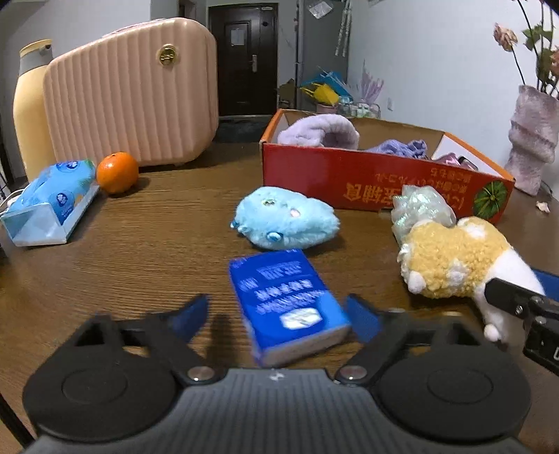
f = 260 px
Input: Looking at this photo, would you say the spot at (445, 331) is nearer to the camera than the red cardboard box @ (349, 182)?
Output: yes
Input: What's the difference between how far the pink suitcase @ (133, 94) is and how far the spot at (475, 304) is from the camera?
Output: 0.127 m
